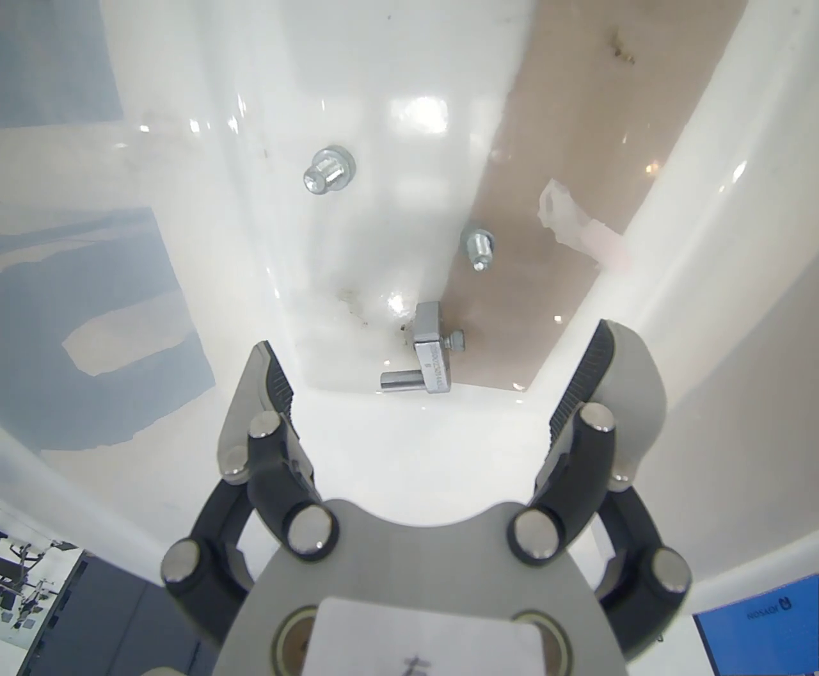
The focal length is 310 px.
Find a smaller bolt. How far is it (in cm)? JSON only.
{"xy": [477, 247], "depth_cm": 11.2}
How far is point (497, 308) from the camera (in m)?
0.14
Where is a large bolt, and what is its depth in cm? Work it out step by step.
Position in the image: (329, 168)
Edge pixels: (320, 150), (337, 190)
Apparent span = sqrt((337 - 320)^2 + (190 - 150)^2) = 43 px
Physical span ≈ 1.4 cm
Distance = focal length * physical span / apparent span = 310 * 1.4 / 43 = 10.1 cm
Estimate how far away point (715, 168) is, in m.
0.10
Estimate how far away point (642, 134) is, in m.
0.10
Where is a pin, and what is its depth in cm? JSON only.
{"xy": [429, 362], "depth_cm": 12.7}
